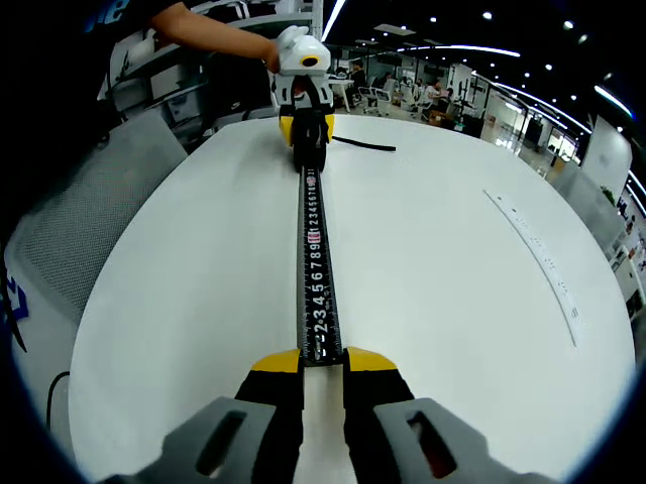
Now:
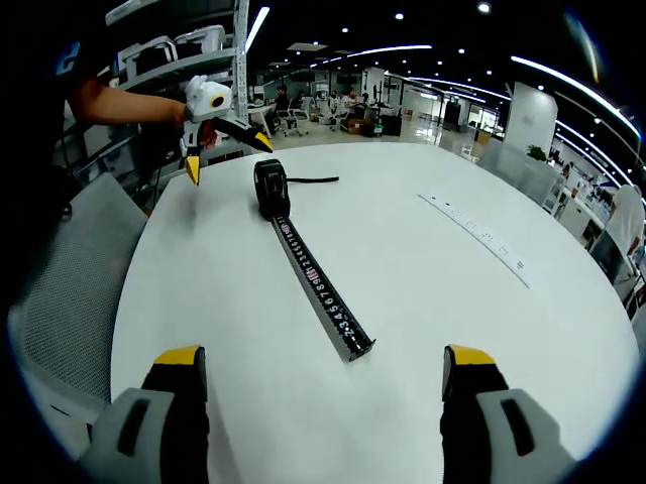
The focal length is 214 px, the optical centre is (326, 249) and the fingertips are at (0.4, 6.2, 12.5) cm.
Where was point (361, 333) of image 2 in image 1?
[335, 335]
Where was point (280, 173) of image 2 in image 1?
[318, 121]
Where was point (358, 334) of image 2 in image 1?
[331, 335]
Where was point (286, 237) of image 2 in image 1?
[306, 189]
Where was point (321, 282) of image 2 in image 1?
[319, 250]
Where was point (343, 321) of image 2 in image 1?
[322, 309]
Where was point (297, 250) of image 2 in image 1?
[311, 206]
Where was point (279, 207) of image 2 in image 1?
[311, 157]
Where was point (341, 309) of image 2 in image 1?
[327, 292]
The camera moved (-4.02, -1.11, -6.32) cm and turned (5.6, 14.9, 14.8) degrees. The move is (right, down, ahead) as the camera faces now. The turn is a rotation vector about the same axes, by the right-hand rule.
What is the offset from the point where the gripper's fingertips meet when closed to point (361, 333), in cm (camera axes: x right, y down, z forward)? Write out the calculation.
In image 1: (335, 335)
Lens distortion: small
Corrected for the turn = (335, 335) rotated by (-5.6, -14.9, -14.8) degrees = (304, 363)
Parallax in x = 304 − 361 = -57 px
Pixels from centre = 304 − 326 = -22 px
Depth = (focal length × move right − pixels from centre × move ahead) / parallax = (214 × (-4.02) − (-22) × (-6.32)) / (-57) = (-860.28 − 139.04) / (-57) = -999.32 / (-57) = 17.5 cm
Right of the camera ≈ 3.1 cm
Down from the camera ≈ 7.3 cm
Offset = (right, down, depth) − fingertips = (3.1, 7.3, 17.5) − (0.4, 6.2, 12.5) = (2.7, 1.1, 5.0) cm
Between the fingers? no
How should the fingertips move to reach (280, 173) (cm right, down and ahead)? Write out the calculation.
In image 1: (318, 121)
Lens distortion: large, but it has little effect on this depth
Corrected for the turn = (318, 121) rotated by (-5.6, -14.9, -14.8) degrees = (232, 154)
Parallax in x = 232 − 280 = -48 px
Pixels from centre = 232 − 326 = -94 px
Depth = (focal length × move right − pixels from centre × move ahead) / parallax = (214 × (-4.02) − (-94) × (-6.32)) / (-48) = (-860.28 − 594.08) / (-48) = -1454.36 / (-48) = 30.3 cm
Right of the camera ≈ -7.0 cm
Down from the camera ≈ -11.4 cm
Offset = (right, down, depth) − fingertips = (-7.0, -11.4, 30.3) − (0.4, 6.2, 12.5) = (-7.4, -17.6, 17.8) cm
Between the fingers? no
